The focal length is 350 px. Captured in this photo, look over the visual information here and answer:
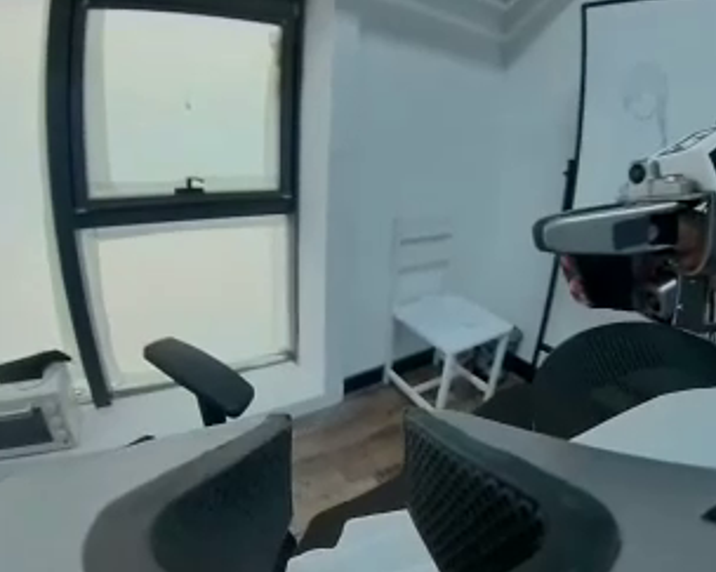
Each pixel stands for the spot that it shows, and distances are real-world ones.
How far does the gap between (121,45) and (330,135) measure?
0.836 metres

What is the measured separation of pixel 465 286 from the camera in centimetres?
186.6

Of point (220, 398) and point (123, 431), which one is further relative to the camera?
point (123, 431)

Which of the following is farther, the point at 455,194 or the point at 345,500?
the point at 455,194

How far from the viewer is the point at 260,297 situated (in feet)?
5.254

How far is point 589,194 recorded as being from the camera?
111.1 cm

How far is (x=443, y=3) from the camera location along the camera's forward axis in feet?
4.054

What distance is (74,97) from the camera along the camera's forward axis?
87.5 centimetres

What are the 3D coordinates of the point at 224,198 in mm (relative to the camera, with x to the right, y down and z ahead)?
(-524, -338, 1311)

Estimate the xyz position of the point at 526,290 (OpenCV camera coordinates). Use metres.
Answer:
(0.854, 0.037, 1.739)

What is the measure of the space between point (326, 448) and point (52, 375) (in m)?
1.047

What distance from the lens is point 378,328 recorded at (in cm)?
163.9

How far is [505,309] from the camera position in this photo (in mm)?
1868

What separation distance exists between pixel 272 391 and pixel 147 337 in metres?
0.588

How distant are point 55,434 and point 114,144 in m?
1.064

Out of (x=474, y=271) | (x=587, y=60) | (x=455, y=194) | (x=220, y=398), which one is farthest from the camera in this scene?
(x=474, y=271)

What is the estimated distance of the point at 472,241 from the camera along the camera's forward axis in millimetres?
1783

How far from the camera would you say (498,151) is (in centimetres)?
168.1

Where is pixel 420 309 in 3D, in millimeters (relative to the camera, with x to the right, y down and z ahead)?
(282, 108, 1613)

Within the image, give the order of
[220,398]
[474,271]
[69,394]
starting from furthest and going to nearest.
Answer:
[474,271], [69,394], [220,398]

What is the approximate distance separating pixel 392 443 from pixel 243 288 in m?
0.908

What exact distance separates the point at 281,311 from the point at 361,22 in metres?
1.299

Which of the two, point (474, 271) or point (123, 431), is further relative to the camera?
point (474, 271)
